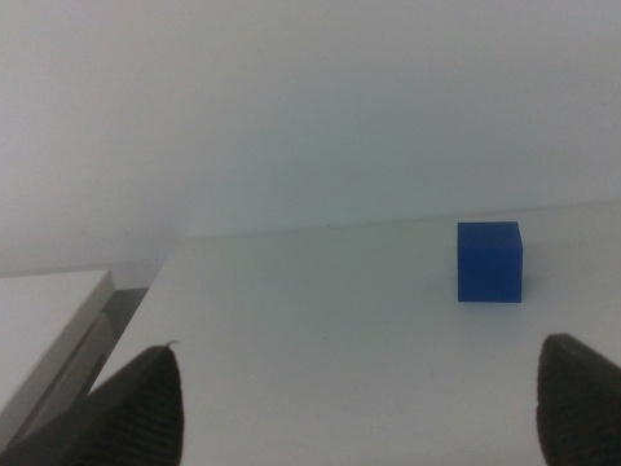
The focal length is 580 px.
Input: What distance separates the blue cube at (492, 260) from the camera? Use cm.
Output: 46.1 cm
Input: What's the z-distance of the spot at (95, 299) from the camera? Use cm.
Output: 59.6 cm
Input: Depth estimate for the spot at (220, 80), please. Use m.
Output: 0.608 m
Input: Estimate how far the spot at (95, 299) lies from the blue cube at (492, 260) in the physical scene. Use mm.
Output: 385 mm
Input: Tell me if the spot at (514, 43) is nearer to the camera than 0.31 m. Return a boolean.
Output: false
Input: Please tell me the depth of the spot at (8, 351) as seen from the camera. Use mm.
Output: 514 mm
